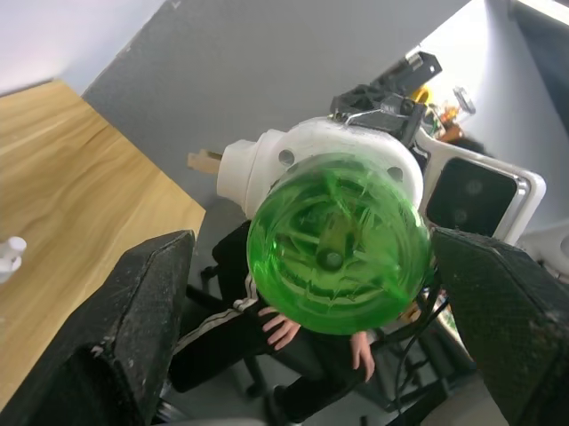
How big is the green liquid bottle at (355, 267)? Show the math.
Physical size ≈ 5.0 cm
Opposite edges: (274, 186), (401, 312)
Size in the image = sqrt((401 - 274)^2 + (312 - 186)^2) = 179 px
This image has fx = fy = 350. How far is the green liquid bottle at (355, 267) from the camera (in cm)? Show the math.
Distance from the camera = focal length * physical size / size in the image = 350 * 5.0 / 179 = 9.8 cm
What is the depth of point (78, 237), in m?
0.358
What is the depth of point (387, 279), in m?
0.098
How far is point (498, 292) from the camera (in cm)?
7.2
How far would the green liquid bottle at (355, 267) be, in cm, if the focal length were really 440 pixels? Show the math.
Distance from the camera = focal length * physical size / size in the image = 440 * 5.0 / 179 = 12.3 cm
